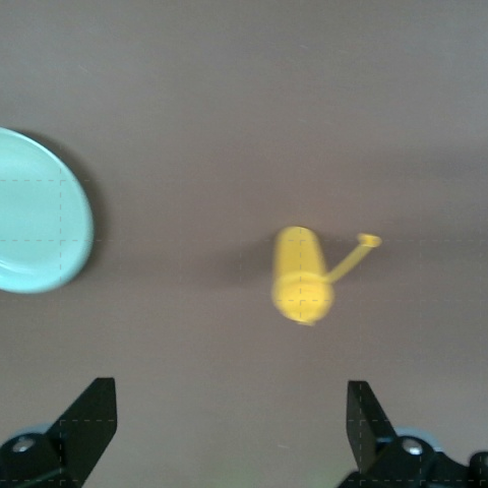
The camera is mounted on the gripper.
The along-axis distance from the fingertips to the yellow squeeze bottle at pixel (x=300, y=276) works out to 7.5 inches.
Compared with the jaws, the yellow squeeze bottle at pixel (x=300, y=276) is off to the right.
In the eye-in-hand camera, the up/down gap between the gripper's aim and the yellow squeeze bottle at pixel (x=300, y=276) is 0.4 inches up.
